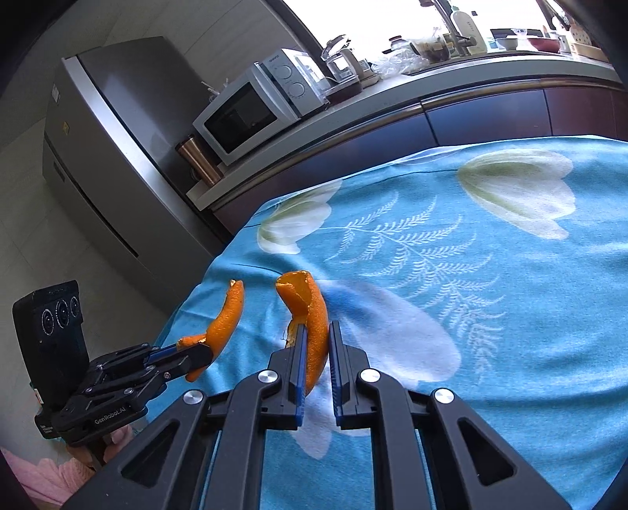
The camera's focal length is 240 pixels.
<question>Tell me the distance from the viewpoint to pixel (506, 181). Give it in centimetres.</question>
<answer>about 16.1 cm</answer>
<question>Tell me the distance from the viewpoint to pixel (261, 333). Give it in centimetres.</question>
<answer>about 21.8 cm</answer>
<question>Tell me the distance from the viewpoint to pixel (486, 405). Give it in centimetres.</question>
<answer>about 8.5 cm</answer>
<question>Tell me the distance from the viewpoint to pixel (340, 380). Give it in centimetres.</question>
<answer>about 7.7 cm</answer>
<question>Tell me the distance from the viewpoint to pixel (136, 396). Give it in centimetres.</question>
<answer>about 10.2 cm</answer>
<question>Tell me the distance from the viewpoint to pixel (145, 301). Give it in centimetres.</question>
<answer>about 129.7 cm</answer>
